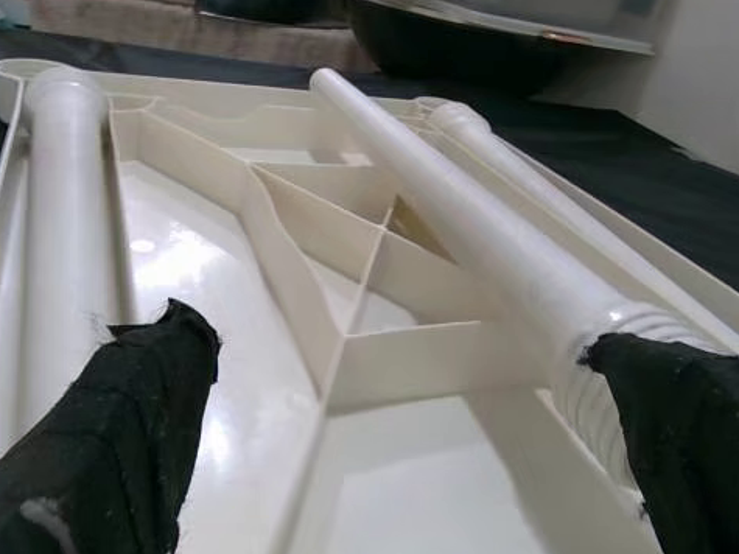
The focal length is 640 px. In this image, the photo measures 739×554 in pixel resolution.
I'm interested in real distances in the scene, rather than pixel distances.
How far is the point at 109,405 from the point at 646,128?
870 millimetres

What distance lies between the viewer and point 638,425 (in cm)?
9.1

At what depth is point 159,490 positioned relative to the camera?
0.251 ft

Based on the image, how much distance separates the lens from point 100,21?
98.1cm

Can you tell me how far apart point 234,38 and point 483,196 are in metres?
0.889

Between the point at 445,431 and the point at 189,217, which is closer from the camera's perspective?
the point at 445,431

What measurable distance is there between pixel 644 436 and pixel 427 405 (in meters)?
0.147

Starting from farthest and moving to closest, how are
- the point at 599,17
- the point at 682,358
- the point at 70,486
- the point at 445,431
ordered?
the point at 599,17
the point at 445,431
the point at 682,358
the point at 70,486

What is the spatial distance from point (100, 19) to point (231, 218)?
2.700ft

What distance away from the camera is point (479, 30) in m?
0.745

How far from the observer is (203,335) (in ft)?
0.325

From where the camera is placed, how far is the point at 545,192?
1.245ft

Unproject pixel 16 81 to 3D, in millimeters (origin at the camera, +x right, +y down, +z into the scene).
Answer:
(-223, -123, 396)

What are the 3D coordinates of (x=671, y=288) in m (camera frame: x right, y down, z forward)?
(0.142, 0.006, 0.297)

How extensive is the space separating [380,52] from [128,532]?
0.845 m

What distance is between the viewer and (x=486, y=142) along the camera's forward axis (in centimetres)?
45.1

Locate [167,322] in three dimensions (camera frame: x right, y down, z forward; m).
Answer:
(-0.030, 0.007, 0.095)

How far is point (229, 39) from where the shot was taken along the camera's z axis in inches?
40.51

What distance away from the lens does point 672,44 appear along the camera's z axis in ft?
2.626

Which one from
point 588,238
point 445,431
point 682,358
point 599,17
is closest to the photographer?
point 682,358

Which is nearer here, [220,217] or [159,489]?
[159,489]

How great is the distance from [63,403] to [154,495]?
0.051 feet

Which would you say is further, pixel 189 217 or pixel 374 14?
pixel 374 14
